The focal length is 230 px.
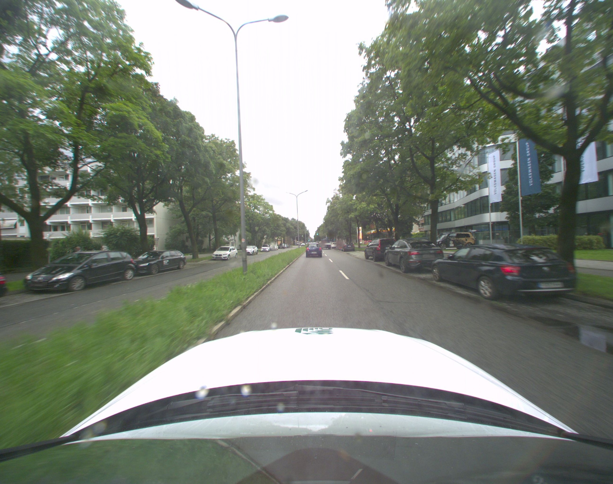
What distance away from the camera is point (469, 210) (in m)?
49.7

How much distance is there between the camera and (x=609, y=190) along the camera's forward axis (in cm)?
1966

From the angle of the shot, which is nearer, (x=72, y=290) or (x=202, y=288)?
(x=202, y=288)

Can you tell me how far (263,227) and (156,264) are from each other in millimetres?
35894

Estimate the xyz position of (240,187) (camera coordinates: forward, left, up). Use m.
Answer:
(8.80, 2.69, 2.03)

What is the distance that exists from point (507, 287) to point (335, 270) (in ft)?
24.9

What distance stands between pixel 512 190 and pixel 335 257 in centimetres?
1873

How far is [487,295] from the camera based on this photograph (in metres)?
6.08

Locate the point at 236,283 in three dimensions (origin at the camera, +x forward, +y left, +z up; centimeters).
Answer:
(630, 205, -115)

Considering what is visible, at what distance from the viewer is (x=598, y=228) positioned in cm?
2357

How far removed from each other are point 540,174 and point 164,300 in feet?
99.2

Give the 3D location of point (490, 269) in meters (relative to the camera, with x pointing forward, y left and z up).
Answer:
(5.91, -4.62, -0.73)

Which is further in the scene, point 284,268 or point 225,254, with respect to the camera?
point 225,254

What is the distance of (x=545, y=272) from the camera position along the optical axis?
538 cm

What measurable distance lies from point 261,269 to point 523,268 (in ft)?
26.0

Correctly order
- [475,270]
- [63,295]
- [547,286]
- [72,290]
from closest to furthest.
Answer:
[547,286] < [475,270] < [63,295] < [72,290]

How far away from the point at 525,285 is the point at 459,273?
2.02 meters

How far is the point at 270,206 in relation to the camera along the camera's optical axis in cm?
5191

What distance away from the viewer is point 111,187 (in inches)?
505

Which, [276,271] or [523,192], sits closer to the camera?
[276,271]

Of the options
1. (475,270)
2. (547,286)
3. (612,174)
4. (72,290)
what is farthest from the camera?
(612,174)

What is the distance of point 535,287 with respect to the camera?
531 cm

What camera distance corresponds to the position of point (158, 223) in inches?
1438
